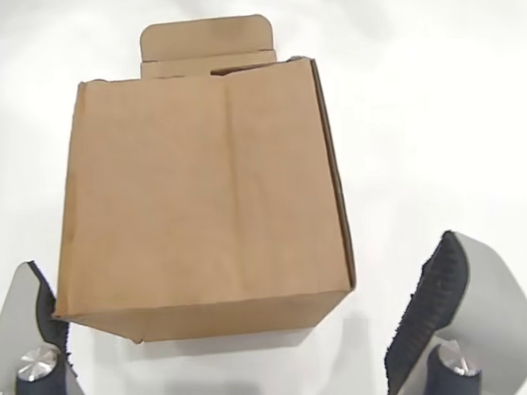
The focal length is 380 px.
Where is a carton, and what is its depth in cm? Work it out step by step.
Position in the image: (204, 193)
Endpoints: (65, 189), (337, 168)
Span in the image = √((337 - 65)² + (189 - 168)²) = 273 px
True span ≈ 7.8 cm
Distance from the camera = focal length · true span / span in the image = 380 · 7.8 / 273 = 10.9 cm
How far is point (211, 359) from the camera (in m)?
0.17
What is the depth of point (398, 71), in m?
0.23
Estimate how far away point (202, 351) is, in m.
0.17
